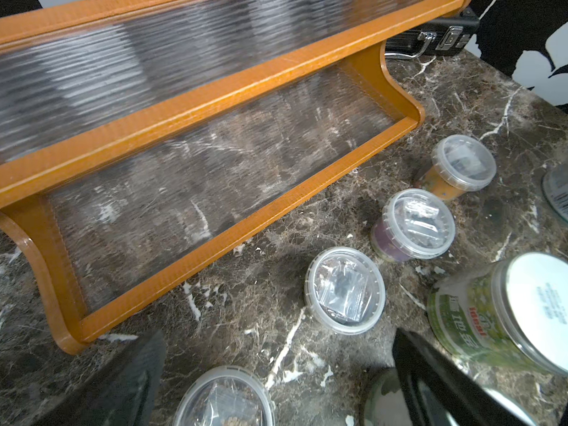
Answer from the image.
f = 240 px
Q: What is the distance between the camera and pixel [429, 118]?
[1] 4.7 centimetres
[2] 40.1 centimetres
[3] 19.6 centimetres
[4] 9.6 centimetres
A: [2]
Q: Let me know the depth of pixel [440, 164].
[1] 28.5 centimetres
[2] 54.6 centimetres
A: [1]
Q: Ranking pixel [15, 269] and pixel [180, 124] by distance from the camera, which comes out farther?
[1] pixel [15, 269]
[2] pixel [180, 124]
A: [1]
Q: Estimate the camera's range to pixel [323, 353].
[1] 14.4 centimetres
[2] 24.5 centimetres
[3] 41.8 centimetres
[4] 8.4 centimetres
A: [2]
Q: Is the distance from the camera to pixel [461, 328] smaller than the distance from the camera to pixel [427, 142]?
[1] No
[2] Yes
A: [2]
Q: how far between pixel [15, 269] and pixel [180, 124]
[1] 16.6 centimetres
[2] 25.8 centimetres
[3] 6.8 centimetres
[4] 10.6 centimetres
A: [2]
